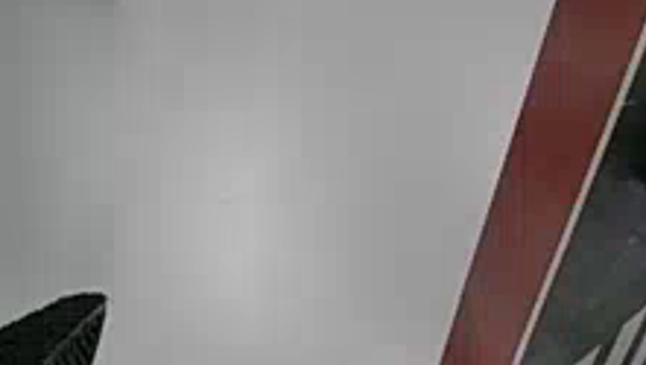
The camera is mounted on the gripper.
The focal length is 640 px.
[INFO] the surface at (413, 220) z-depth: 16.6 inches
[INFO] the surface at (597, 200)–the surface at (54, 118) distance: 129.2 inches
[INFO] distance from the surface at (399, 91) to the surface at (621, 4): 93.6 inches
[INFO] the surface at (171, 255) distance from lens: 11.6 inches
[INFO] the surface at (10, 275) depth: 9.7 inches
[INFO] point-to-point distance the surface at (10, 275)–the surface at (171, 255): 2.7 inches
